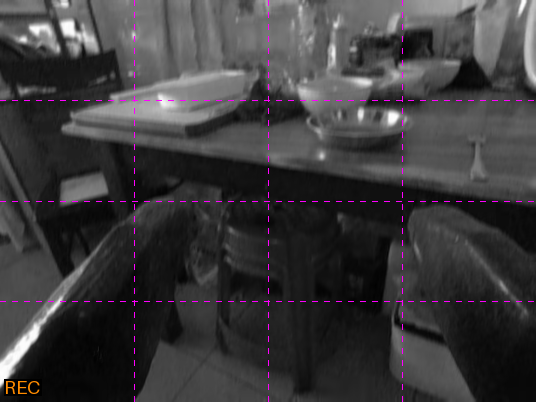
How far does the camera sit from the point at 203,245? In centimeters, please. 121.4 cm.
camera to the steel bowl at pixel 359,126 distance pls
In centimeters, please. 56.9 cm.
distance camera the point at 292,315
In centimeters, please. 81.2 cm.
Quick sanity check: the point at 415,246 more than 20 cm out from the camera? Nope.
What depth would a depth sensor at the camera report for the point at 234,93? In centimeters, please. 79.0 cm.
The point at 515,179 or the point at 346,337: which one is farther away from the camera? The point at 346,337.
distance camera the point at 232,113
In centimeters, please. 68.0 cm.
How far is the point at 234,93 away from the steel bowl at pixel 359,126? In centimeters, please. 34.2 cm.
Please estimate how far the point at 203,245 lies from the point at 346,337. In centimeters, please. 56.9 cm.
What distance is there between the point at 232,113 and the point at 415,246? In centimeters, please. 61.9 cm.
